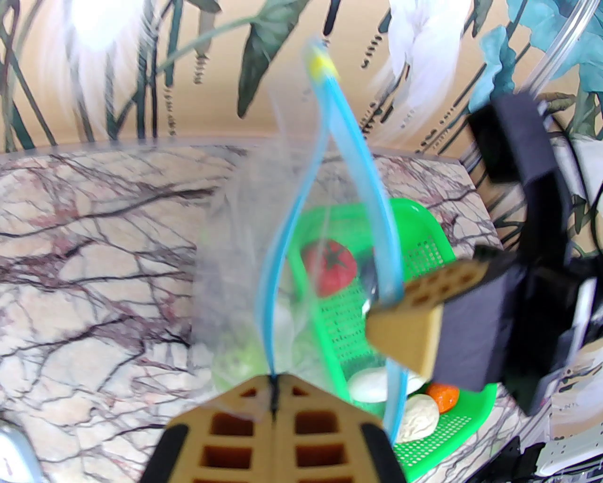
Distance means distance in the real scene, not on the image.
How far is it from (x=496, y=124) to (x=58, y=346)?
466 mm

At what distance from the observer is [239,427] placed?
7.2cm

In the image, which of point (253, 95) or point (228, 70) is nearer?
point (228, 70)

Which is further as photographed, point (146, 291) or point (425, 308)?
point (146, 291)

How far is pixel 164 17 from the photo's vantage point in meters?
0.33

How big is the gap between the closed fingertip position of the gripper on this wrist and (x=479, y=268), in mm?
109

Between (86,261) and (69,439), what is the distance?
24.7 cm

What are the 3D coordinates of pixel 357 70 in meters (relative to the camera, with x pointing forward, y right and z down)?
(0.481, 0.145, -0.281)

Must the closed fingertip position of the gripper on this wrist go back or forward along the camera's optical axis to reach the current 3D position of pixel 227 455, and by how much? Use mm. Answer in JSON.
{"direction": "back", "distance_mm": 33}

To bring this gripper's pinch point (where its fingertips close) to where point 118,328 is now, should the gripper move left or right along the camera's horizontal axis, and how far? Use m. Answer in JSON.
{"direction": "left", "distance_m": 0.189}

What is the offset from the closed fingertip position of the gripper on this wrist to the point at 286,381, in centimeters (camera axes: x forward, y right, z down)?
(-0.9, 0.9, -0.3)

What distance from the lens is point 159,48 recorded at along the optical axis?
14.60 inches

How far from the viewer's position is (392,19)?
385 millimetres

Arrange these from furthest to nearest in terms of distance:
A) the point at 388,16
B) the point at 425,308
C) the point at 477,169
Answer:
1. the point at 477,169
2. the point at 388,16
3. the point at 425,308

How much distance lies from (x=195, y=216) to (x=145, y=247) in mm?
88

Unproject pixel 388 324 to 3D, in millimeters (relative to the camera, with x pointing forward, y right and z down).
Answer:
(125, 49, 39)

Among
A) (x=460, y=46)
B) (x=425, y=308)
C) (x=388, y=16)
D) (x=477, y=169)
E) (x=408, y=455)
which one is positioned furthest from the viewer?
(x=477, y=169)

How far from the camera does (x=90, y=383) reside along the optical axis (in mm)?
298

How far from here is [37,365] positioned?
281 mm

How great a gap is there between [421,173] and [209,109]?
1.588 feet

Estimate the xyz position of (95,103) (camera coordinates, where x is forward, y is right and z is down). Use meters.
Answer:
(0.417, -0.292, -0.211)

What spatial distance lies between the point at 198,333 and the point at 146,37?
15.97 inches

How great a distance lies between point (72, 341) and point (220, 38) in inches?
17.96

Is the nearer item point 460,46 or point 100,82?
point 100,82

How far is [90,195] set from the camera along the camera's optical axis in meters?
0.42

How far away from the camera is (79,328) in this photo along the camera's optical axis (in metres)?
0.33

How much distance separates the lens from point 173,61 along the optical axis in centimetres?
39.7
